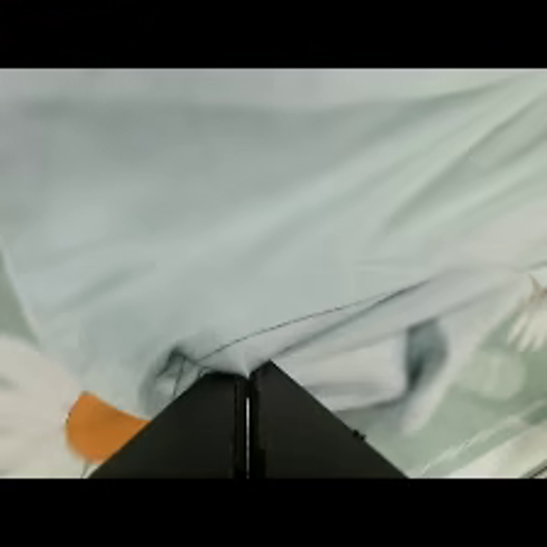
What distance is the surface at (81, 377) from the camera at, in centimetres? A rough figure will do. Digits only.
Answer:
22
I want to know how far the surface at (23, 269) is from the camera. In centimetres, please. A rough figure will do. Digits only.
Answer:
20
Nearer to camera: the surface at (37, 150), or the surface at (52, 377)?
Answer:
surface at (37, 150)
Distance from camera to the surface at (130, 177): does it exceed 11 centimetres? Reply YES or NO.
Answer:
YES.
